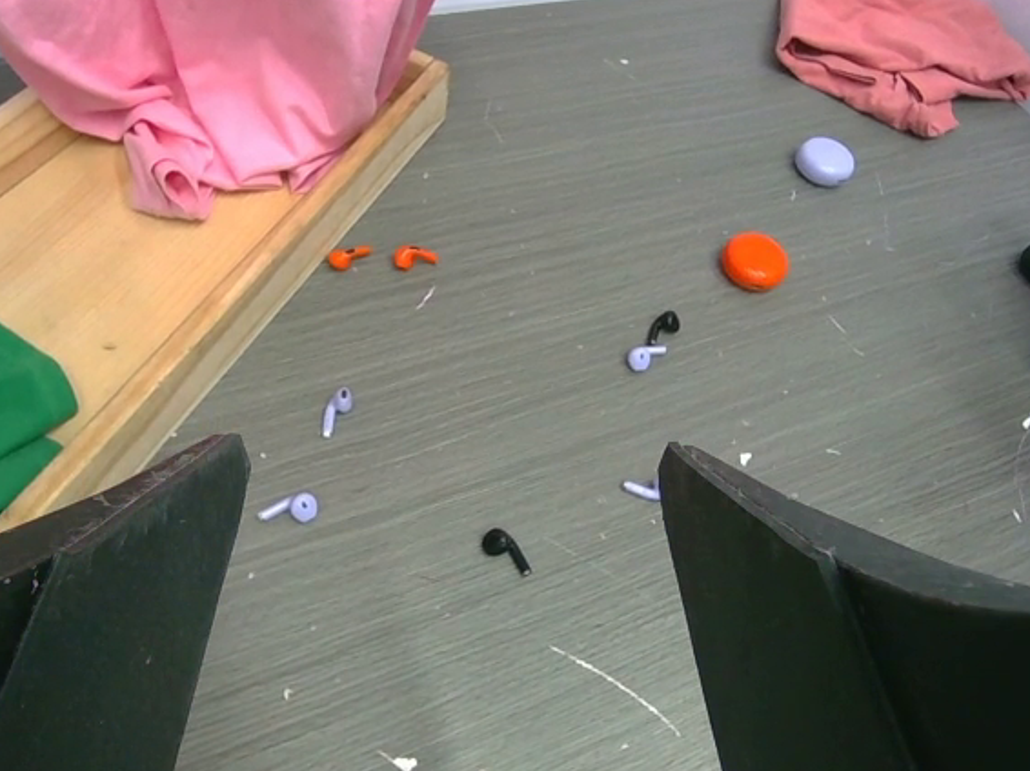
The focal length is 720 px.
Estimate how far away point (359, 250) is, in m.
0.511
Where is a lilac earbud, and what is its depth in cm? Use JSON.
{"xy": [304, 506], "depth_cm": 40.9}
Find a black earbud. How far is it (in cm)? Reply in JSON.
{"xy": [499, 542], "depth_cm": 41.0}
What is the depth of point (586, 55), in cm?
68.4
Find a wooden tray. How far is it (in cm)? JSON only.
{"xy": [13, 219], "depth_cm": 49.4}
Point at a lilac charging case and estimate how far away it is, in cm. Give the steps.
Pixel: (827, 160)
Edges: (805, 142), (844, 180)
Span in the image = sqrt((844 - 805)**2 + (180 - 142)**2) = 54 px
Real span ~ 4.7 cm
Depth = focal length * real span / span in the image = 720 * 4.7 / 54 = 62.7 cm
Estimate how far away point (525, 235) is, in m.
0.548
